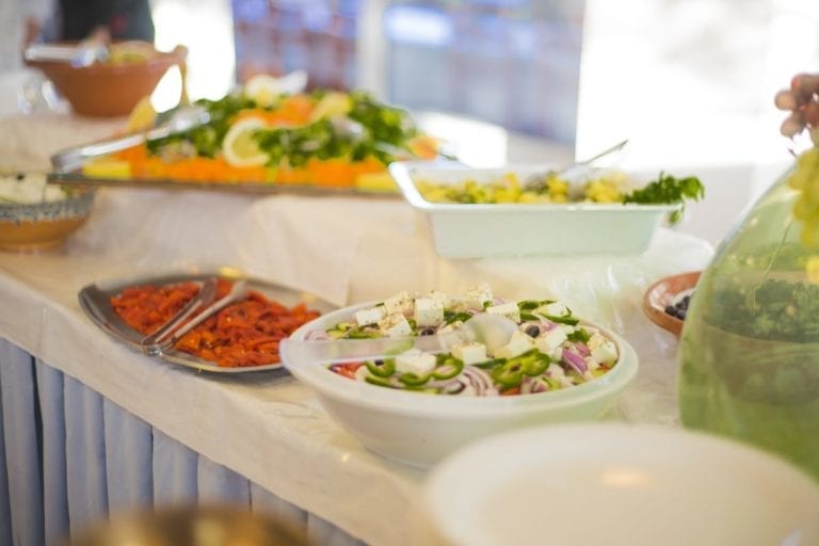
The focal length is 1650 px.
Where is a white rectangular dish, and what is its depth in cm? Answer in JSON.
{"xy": [524, 219], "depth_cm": 184.0}
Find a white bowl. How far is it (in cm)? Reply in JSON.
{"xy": [447, 414], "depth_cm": 144.1}
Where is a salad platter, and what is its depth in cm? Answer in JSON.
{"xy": [254, 144], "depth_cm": 227.0}
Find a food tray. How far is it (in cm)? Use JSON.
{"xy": [217, 187], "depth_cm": 220.4}
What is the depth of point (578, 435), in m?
1.307
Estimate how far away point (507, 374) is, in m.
1.502
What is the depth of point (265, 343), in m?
1.822
